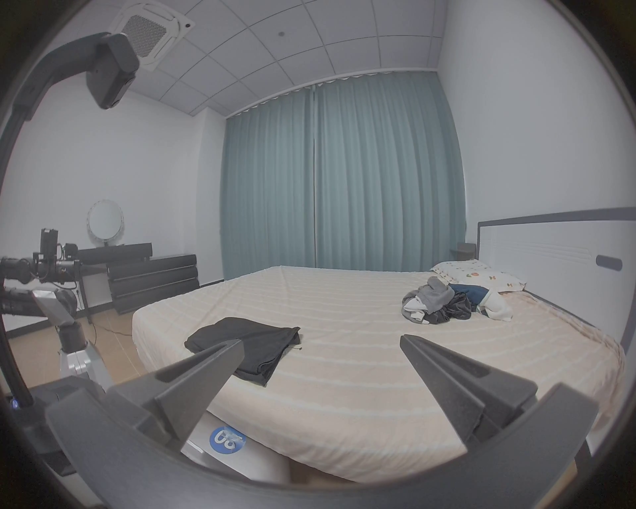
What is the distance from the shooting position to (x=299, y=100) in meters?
1.901

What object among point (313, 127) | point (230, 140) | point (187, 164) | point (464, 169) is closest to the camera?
point (464, 169)

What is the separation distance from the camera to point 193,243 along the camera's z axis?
2.159 metres

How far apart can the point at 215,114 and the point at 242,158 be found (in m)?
1.069

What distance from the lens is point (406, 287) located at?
3.341ft

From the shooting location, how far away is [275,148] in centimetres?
209.9

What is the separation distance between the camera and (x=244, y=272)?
249.4cm

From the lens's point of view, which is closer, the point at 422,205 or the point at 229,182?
the point at 422,205

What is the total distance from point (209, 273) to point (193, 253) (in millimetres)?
399

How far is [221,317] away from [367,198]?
1.741 metres

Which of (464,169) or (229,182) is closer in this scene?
(464,169)

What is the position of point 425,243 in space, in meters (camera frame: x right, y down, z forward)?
(1.149, -0.118, 1.658)

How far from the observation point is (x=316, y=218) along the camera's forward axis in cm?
202.2

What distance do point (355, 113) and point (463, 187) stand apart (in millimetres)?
1507

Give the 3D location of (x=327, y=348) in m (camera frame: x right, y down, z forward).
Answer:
(0.029, 0.276, 0.473)

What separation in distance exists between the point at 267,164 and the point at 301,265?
1465 mm

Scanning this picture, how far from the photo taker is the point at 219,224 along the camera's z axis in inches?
99.78

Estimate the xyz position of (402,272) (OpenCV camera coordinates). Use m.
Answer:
(0.759, 0.161, 1.446)

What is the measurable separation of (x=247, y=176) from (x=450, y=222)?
2678 mm

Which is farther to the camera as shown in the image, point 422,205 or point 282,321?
point 422,205

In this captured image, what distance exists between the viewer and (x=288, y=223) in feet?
7.072

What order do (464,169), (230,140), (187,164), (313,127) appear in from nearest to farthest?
(464,169) < (313,127) < (187,164) < (230,140)

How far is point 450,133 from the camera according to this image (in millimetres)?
1375
